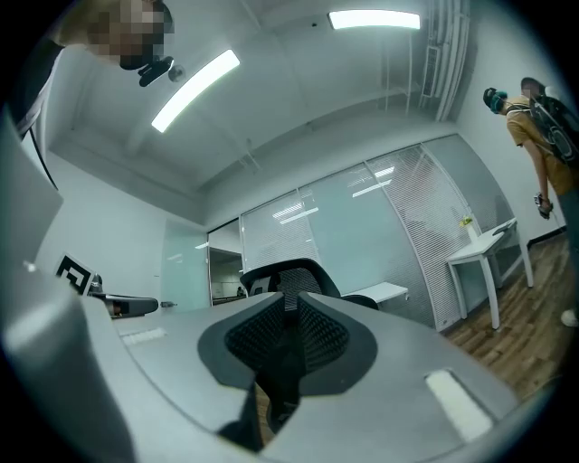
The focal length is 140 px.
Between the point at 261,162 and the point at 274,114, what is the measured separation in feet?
3.144

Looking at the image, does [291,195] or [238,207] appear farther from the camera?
[238,207]

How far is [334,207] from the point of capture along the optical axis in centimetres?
173.4

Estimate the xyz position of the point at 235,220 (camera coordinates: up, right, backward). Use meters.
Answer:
(0.140, -0.986, -2.396)

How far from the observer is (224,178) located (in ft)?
9.523

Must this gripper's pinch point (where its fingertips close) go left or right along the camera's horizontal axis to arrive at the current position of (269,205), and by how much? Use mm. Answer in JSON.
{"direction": "left", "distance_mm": 322}

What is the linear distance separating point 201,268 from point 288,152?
2.670 m

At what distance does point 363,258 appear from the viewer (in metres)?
1.432

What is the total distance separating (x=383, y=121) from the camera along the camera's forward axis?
1.782m

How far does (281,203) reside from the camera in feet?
6.803

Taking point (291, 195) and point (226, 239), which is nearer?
point (291, 195)

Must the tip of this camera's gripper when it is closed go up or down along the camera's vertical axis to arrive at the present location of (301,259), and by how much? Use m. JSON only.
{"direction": "down", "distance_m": 0.037}

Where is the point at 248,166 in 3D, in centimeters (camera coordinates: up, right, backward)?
(116.1, -78.6, -241.5)

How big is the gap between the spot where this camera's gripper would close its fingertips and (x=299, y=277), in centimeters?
29.8

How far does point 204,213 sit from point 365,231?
3134mm

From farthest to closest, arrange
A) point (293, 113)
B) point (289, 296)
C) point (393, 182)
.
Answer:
point (293, 113)
point (393, 182)
point (289, 296)

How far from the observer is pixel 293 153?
2.293 metres

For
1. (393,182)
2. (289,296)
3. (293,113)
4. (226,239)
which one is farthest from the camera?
(226,239)

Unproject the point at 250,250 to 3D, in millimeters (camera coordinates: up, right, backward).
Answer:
(-359, -613, -2055)

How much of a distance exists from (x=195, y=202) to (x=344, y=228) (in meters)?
3.012

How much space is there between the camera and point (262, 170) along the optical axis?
8.071 feet

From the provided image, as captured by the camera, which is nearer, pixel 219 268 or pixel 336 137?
pixel 336 137

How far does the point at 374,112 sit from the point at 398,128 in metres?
0.633

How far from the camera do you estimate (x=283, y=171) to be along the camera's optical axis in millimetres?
2246

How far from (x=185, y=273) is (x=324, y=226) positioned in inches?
91.00

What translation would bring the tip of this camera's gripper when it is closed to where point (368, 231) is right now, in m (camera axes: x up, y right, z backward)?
(0.004, 0.939, -1.375)

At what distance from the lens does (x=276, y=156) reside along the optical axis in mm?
2437
